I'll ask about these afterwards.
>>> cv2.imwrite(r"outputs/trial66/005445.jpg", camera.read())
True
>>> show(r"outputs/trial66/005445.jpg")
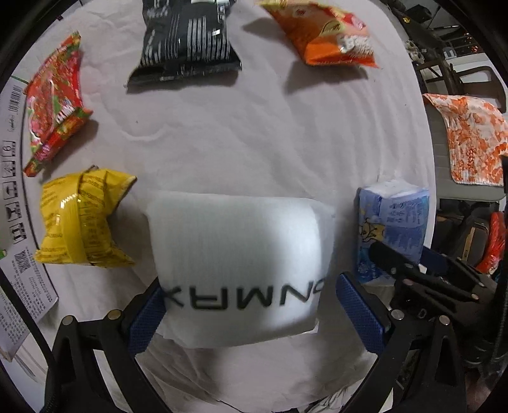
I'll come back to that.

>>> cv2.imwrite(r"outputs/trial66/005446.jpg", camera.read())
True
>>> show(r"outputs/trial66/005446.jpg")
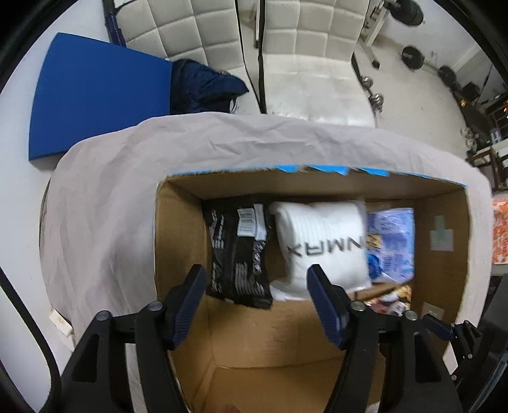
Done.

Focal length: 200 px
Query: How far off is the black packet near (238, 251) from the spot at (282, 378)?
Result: About 7.3 inches apart.
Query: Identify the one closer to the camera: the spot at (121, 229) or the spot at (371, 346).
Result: The spot at (371, 346) is closer to the camera.
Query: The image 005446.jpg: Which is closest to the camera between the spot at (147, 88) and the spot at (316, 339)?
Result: The spot at (316, 339), by the look of it.
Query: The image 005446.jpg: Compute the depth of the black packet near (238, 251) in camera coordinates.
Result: Roughly 7.9 inches from the viewpoint.
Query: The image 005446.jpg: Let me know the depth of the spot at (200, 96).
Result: Looks like 19.8 inches.
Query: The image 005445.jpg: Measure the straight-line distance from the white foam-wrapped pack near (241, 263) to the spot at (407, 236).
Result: ~5.3 inches
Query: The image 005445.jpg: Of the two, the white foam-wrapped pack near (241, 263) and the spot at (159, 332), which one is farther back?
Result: My answer is the spot at (159, 332).
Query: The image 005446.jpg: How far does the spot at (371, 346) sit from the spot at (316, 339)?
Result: Roughly 8.4 inches in a straight line.
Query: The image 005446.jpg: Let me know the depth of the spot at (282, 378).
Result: Roughly 7.5 inches from the viewpoint.
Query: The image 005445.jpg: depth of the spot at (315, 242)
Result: 3.9 inches, roughly.
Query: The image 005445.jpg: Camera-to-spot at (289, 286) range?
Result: That's 3.7 inches.
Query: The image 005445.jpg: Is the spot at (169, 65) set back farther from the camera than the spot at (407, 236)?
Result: No.
